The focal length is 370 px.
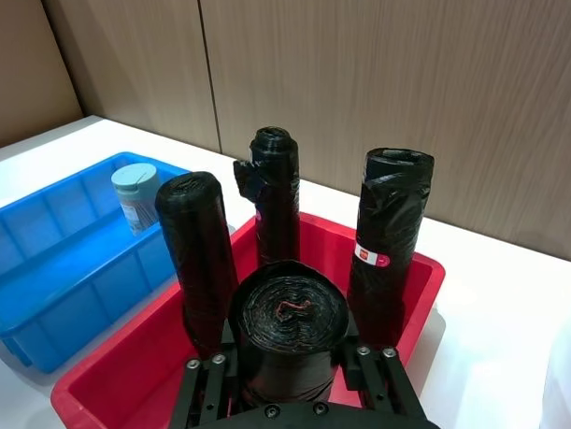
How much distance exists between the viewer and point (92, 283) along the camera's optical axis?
12.07 inches

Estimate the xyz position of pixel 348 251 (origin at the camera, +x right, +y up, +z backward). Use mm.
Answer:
(57, -34, -337)

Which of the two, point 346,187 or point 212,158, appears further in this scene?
point 212,158

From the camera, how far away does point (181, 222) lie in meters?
0.220

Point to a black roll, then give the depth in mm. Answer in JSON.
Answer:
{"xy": [287, 332], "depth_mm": 134}

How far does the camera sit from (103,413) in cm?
24.9

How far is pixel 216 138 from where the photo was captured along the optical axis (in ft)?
2.028

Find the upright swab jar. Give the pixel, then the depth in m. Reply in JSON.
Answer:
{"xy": [137, 197], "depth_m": 0.399}

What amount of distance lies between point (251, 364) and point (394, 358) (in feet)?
0.174

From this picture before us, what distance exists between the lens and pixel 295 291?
146mm

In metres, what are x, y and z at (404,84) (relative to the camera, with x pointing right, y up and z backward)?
(0.130, 0.142, -0.401)

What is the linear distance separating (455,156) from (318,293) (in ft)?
1.087

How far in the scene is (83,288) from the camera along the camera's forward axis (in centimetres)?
30.1

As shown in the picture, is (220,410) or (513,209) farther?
(513,209)

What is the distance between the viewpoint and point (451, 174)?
42.4 centimetres

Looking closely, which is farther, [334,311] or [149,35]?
[149,35]

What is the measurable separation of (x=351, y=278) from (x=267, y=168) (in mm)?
110

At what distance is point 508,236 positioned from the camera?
1.390ft

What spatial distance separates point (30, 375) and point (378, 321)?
0.965 feet
